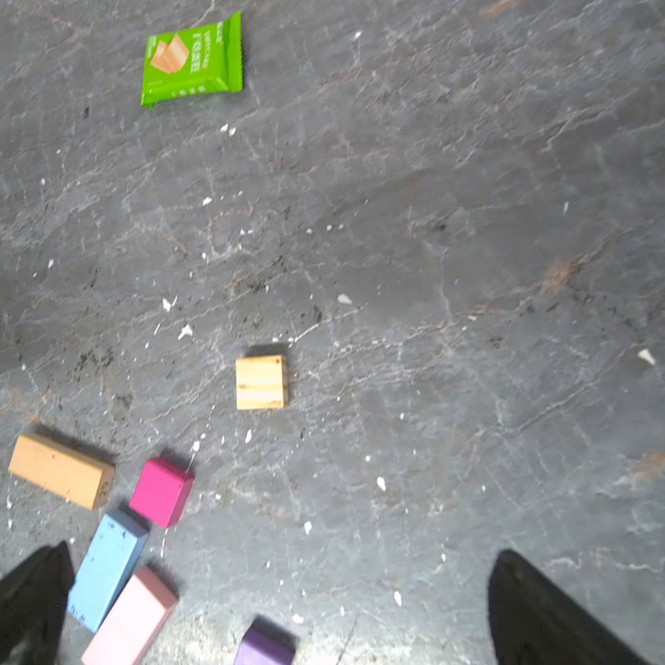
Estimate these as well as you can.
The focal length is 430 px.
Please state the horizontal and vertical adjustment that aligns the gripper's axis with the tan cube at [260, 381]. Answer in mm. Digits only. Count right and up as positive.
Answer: -9, -62
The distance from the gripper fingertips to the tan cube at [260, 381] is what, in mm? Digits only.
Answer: 170
